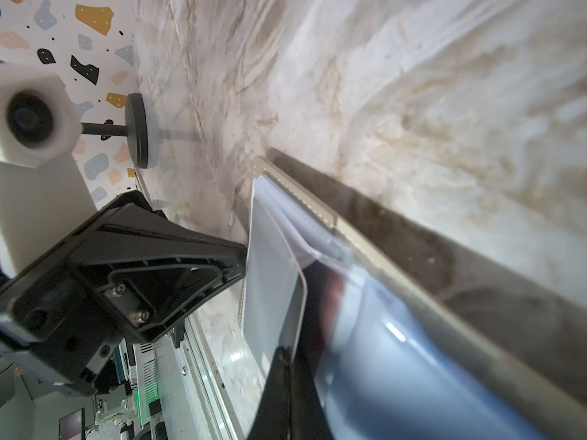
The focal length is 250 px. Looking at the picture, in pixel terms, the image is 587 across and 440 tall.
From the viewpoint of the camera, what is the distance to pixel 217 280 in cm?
12.9

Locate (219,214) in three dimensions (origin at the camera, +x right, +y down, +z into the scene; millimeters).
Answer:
(-52, -4, 172)

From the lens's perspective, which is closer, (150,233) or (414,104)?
(414,104)

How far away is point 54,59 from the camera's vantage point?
416 millimetres

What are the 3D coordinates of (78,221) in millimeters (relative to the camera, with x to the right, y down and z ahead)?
(-126, 1, 142)

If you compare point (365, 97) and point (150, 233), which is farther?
point (150, 233)

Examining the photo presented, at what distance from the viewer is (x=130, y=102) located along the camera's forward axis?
1.253 feet

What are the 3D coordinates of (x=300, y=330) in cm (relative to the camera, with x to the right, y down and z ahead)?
(0.2, 3.8, 9.0)

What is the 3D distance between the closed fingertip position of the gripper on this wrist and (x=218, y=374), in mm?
164

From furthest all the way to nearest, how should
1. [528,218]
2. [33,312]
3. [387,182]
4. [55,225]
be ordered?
[55,225]
[33,312]
[387,182]
[528,218]

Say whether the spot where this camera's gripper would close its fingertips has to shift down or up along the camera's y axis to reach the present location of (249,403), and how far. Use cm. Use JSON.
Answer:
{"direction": "down", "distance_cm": 6.4}

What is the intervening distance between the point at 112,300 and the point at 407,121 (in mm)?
151

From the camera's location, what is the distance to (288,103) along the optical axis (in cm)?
10.0

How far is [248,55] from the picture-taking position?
12.0cm

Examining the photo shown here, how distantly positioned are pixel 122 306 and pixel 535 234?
0.165 metres

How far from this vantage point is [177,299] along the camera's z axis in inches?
5.47

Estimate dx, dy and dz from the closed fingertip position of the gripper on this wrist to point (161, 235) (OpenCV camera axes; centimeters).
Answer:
(-6.6, -4.2, 3.2)

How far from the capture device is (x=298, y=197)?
9.2cm

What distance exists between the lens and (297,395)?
0.227ft

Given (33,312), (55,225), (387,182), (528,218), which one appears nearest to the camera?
(528,218)

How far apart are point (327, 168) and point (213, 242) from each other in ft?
0.234

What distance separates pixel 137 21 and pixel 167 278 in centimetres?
39.3

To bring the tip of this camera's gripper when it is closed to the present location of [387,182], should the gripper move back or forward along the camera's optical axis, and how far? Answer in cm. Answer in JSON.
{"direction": "back", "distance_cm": 2.6}

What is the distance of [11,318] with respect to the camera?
9.3 centimetres

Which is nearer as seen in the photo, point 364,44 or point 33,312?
point 364,44

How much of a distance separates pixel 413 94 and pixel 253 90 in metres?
0.082

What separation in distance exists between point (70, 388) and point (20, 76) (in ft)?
0.432
